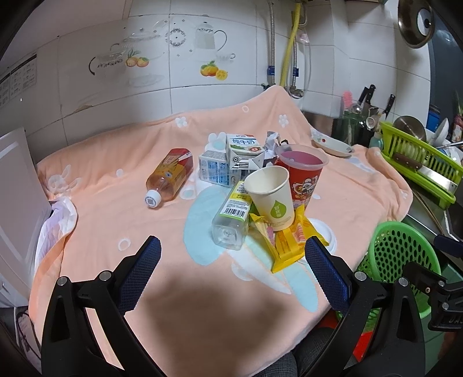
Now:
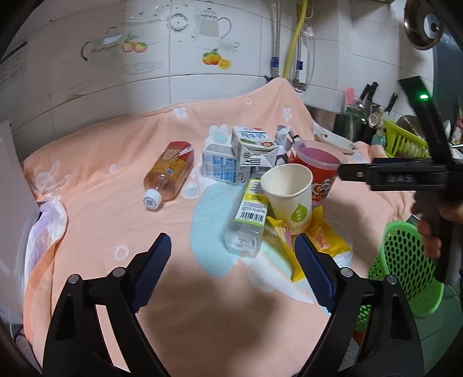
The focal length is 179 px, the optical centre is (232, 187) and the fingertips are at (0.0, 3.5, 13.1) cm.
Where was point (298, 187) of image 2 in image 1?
[275, 185]
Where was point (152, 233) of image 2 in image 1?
[151, 228]
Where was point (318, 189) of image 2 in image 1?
[300, 189]
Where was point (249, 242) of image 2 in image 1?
[232, 235]
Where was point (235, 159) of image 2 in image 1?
[227, 163]
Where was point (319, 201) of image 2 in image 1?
[303, 200]
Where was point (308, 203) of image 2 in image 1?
[286, 200]
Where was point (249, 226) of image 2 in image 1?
[232, 221]
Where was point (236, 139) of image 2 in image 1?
[227, 145]
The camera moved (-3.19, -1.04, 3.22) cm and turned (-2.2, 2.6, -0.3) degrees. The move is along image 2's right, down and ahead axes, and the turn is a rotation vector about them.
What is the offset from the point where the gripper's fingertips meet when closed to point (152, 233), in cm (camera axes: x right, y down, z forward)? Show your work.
In image 1: (151, 228)
Lens distortion: small
With the camera's turn undone = (151, 228) rotated by (2.2, -2.6, 0.3) degrees = (142, 221)
Shift in y = 221 - 233 = -12 px
Pixels from centre = 221 - 187 = 34 px
Depth = (focal length · move down - pixels from centre · move ahead) / shift = (179 · (-1.04) - 34 · 3.22) / (-12) = (-186.16 - 109.48) / (-12) = -295.64 / (-12) = 24.6 cm
Right of the camera ≈ -12.1 cm
Down from the camera ≈ 6.9 cm
Offset = (right, down, depth) - fingertips = (-12.1, 6.9, 24.6) - (0.0, 3.5, 13.1) = (-12.1, 3.4, 11.5) cm
If I closed now, would that point be between the fingertips? no
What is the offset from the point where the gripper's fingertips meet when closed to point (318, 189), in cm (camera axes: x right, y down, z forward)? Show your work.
In image 1: (300, 189)
Lens distortion: too large to triangulate
Depth ≈ 24.6 cm
Right of the camera ≈ 12.9 cm
Down from the camera ≈ 0.3 cm
Offset = (right, down, depth) - fingertips = (12.9, 0.3, 24.6) - (0.0, 3.5, 13.1) = (12.9, -3.2, 11.5) cm
If I closed now, would that point be between the fingertips? no
